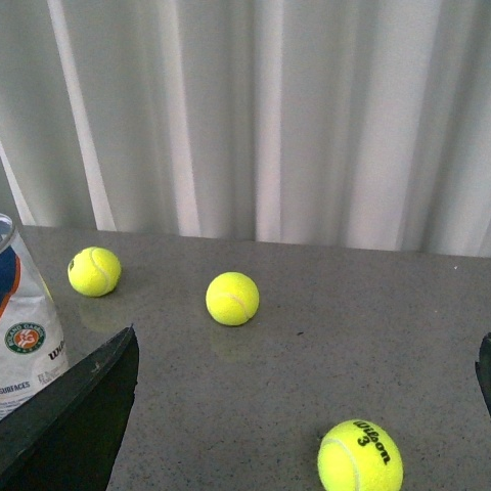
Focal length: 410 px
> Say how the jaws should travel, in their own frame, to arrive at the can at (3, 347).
left 20.7 cm; down 14.4 cm; forward 14.8 cm
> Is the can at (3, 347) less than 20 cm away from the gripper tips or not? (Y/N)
N
